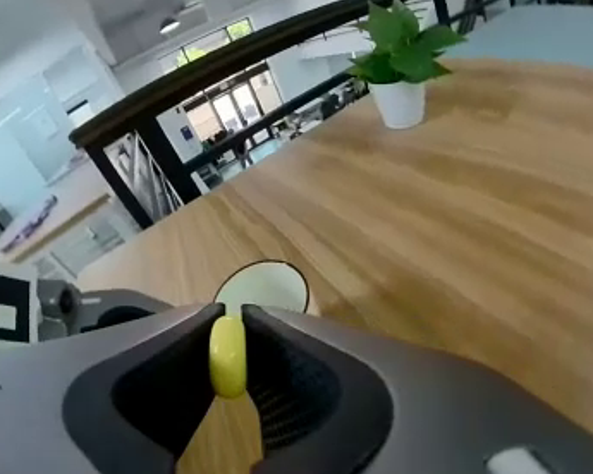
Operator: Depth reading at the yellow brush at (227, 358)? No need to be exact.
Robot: Roughly 4 inches from the viewpoint.
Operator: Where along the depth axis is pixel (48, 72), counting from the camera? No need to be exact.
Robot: I'd estimate 107 inches.
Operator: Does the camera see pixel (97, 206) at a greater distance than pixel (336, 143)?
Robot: Yes.
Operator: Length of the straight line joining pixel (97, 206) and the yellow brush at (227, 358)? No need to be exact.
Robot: Close to 40 inches.
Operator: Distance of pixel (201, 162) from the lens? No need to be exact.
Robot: 26 inches.
